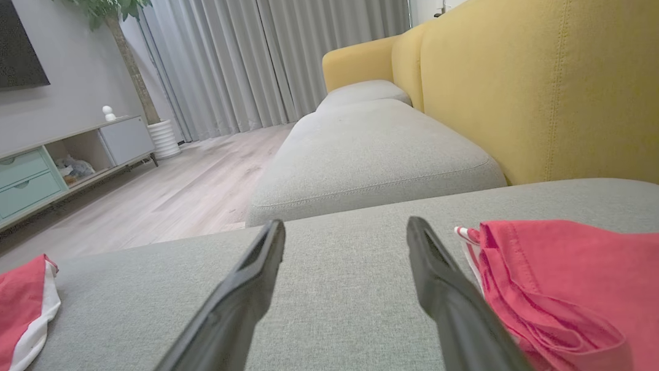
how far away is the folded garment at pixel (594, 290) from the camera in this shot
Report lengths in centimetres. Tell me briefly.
The estimated depth of the folded garment at pixel (594, 290) from the camera is 16.2 centimetres.
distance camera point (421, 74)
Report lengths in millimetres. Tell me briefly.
From the lens, point (421, 74) is about 1490 millimetres away.
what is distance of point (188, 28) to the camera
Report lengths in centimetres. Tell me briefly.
The depth of point (188, 28) is 346.2 centimetres.
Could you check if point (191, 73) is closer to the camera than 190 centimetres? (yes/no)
No.
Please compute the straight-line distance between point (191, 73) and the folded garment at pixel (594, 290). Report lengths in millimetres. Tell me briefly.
The distance from point (191, 73) to the folded garment at pixel (594, 290) is 4118 millimetres.
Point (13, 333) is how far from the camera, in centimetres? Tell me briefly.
The distance from the camera to point (13, 333) is 29.8 centimetres.
